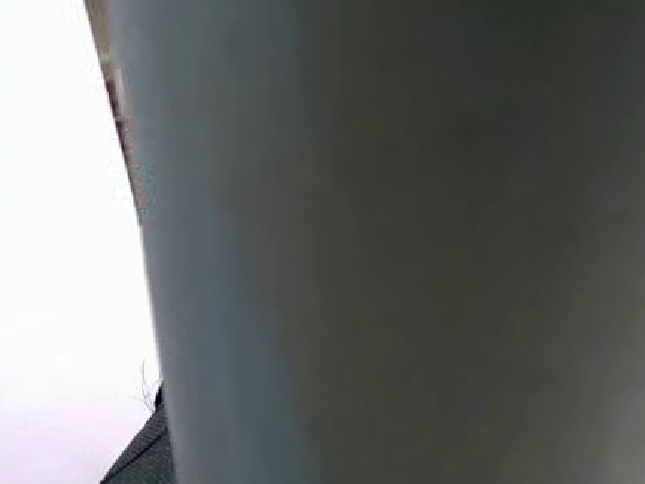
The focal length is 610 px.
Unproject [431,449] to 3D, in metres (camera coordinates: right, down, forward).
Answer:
(0.010, 0.018, 0.054)

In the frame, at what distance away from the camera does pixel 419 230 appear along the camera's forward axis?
5.1 centimetres

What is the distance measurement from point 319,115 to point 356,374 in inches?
0.86

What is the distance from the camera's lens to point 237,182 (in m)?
0.052

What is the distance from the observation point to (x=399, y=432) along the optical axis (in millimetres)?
53

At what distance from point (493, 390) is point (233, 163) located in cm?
2.9

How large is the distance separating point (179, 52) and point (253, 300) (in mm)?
22

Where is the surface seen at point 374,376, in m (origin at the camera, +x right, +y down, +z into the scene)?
(0.005, 0.012, 0.052)

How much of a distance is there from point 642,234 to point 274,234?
30 mm

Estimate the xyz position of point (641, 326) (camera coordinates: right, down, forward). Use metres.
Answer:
(0.027, 0.007, 0.053)

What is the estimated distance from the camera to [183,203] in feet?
0.174

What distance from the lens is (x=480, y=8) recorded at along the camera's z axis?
0.158 feet

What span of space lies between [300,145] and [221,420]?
26 mm

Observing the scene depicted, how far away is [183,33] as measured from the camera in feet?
0.169

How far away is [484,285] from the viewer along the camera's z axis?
0.051m

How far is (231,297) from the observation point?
0.053m

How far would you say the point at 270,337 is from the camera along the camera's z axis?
52 millimetres

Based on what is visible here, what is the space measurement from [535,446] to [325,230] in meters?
0.027
